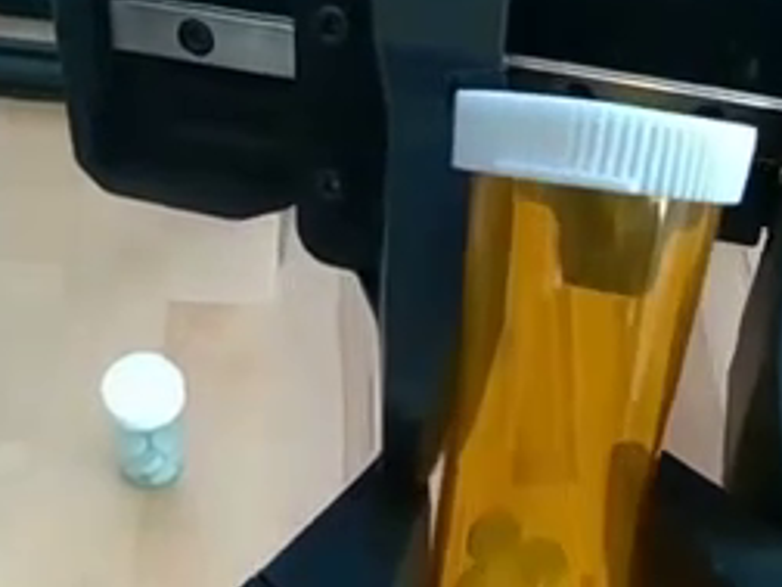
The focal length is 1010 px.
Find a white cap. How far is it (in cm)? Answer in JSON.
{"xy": [532, 138], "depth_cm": 8.8}
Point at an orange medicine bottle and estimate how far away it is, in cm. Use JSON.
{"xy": [609, 178], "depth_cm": 8.8}
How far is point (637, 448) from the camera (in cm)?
9.5
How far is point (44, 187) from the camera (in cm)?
44.1
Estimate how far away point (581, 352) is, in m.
0.092
